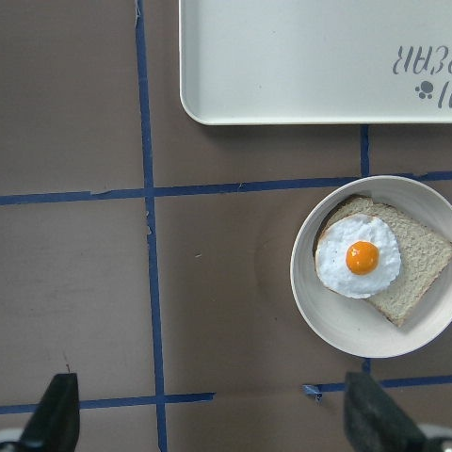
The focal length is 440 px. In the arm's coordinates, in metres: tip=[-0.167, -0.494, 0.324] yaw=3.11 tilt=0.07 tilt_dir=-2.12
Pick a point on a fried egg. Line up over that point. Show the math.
Fried egg: at (358, 259)
Going straight down, the gripper lands at: (176, 264)
Gap right in the picture ≈ 0.189 m
Gap up in the picture ≈ 0.007 m
Picture right, in the arm's axes = (cos(yaw), sin(yaw)) = (cos(3.11), sin(3.11)) = (-1.000, 0.032)
Picture up, in the arm's axes = (-sin(yaw), cos(yaw)) = (-0.032, -1.000)
Move = gap right × picture right + gap up × picture up = 0.189 × (-1.000, 0.032) + 0.007 × (-0.032, -1.000) = (-0.189, -0.001) m
Goal = tip + move = (-0.167, -0.494) + (-0.189, -0.001) = (-0.356, -0.495) m
Length of the move = √((-0.189)² + (-0.001)²) = 0.189 m
Lined up to begin with (within 0.02 m)? 0.189 ≥ 0.02, so no
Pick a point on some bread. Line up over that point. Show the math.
Bread: at (427, 251)
Going straight down, the gripper lands at: (176, 264)
Gap right in the picture ≈ 0.271 m
Gap up in the picture ≈ 0.012 m
Picture right, in the arm's axes = (cos(yaw), sin(yaw)) = (cos(3.11), sin(3.11)) = (-1.000, 0.032)
Picture up, in the arm's axes = (-sin(yaw), cos(yaw)) = (-0.032, -1.000)
Move = gap right × picture right + gap up × picture up = 0.271 × (-1.000, 0.032) + 0.012 × (-0.032, -1.000) = (-0.271, -0.003) m
Goal = tip + move = (-0.167, -0.494) + (-0.271, -0.003) = (-0.438, -0.497) m
Length of the move = √((-0.271)² + (-0.003)²) = 0.271 m
Lined up to begin with (within 0.02 m)? 0.271 ≥ 0.02, so no
